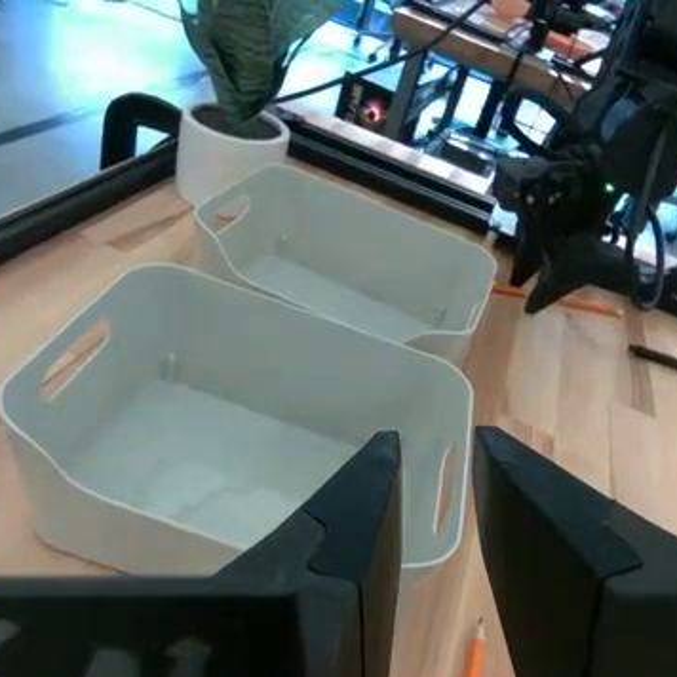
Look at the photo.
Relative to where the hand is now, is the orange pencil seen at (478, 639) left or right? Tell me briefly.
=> Right!
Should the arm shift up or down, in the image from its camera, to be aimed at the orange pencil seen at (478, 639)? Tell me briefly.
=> The gripper should go down.
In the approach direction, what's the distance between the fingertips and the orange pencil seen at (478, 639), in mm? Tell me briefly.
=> The orange pencil seen at (478, 639): 143mm.
